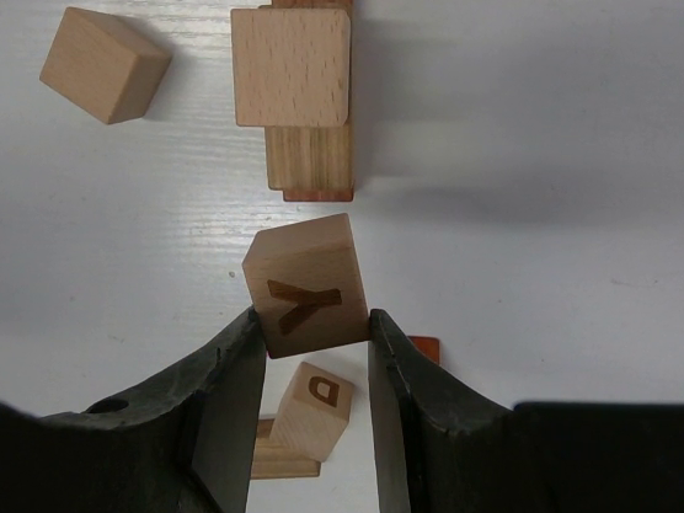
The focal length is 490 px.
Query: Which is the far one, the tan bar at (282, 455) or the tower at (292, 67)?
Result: The tan bar
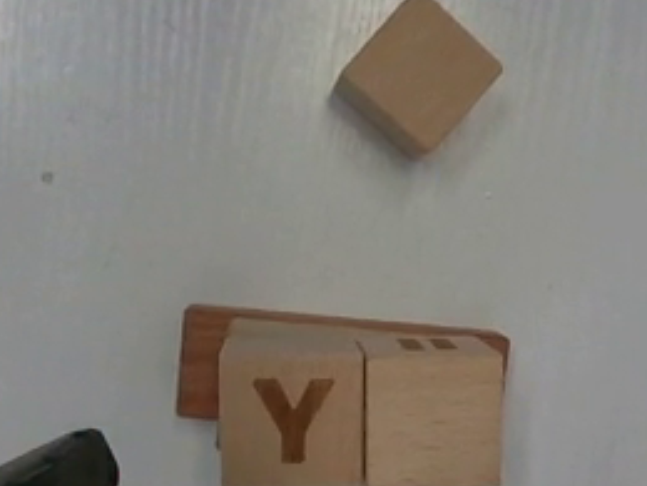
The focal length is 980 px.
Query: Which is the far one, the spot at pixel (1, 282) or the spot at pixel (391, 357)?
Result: The spot at pixel (1, 282)
